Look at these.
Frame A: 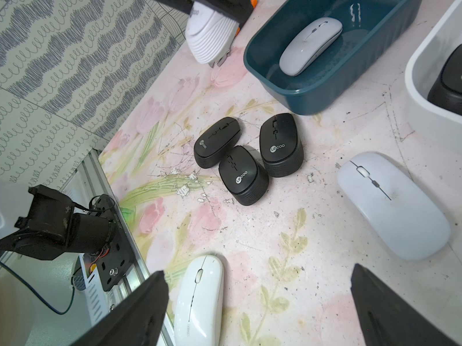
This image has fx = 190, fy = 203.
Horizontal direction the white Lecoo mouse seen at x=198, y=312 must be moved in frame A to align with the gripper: right.
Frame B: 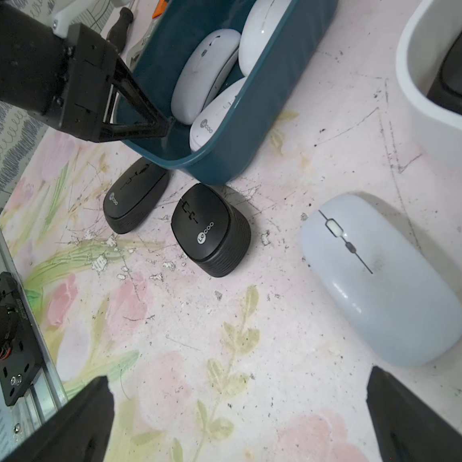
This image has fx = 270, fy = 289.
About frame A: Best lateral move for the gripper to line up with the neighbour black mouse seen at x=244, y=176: left.
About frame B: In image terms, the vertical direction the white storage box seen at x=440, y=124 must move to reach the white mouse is down.
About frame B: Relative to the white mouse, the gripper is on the left.
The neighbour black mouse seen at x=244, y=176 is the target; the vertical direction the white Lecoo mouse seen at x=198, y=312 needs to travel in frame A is up.
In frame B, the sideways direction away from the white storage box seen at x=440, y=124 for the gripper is left.
